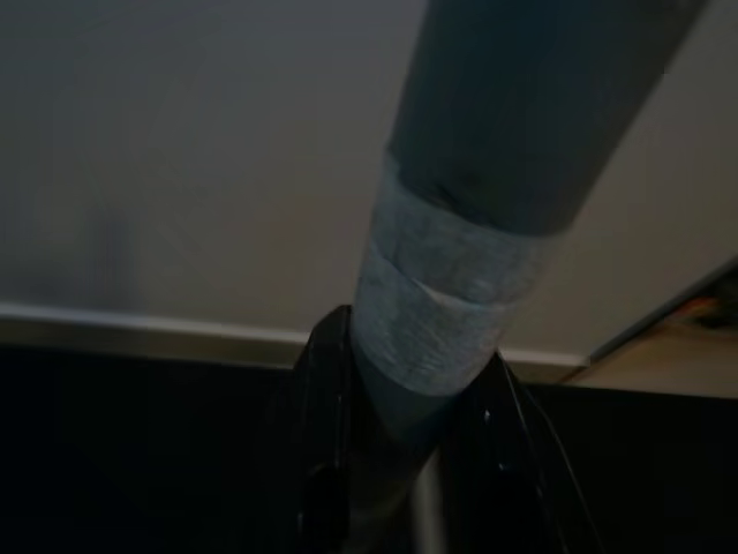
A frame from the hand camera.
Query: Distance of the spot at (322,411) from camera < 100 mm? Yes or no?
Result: Yes.
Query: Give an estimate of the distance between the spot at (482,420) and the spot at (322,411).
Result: 22 mm.
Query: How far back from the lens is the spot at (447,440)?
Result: 75 mm.
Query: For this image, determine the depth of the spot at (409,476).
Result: 84 mm.
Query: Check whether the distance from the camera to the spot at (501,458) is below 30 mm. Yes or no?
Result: No.
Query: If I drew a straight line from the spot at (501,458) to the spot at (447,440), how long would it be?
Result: 16 mm.
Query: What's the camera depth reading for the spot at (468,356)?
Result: 65 mm.
